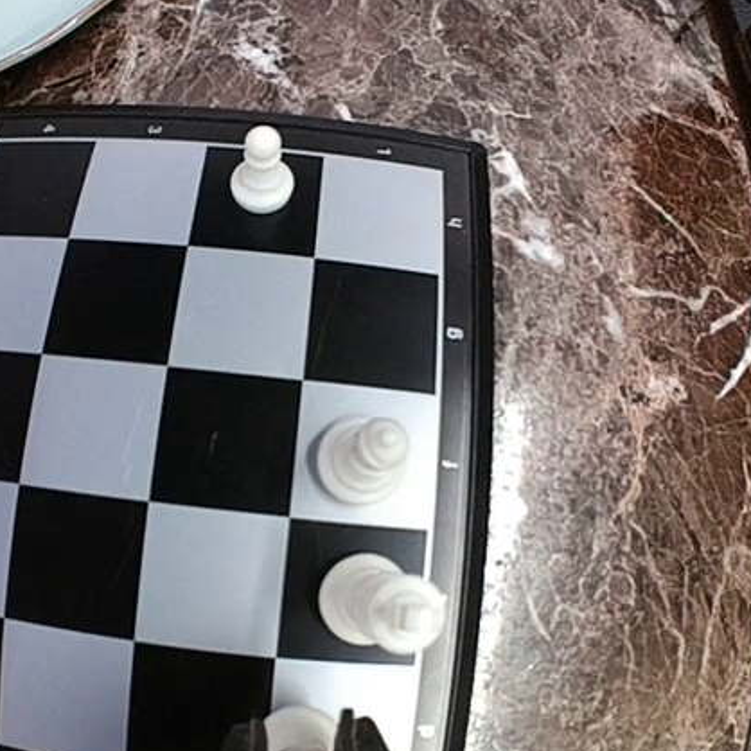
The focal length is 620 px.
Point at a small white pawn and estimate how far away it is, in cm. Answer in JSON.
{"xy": [263, 178], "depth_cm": 14.2}
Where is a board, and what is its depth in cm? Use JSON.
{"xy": [40, 379], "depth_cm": 13.9}
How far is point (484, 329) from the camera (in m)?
0.148
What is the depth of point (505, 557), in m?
0.153
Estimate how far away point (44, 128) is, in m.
0.154
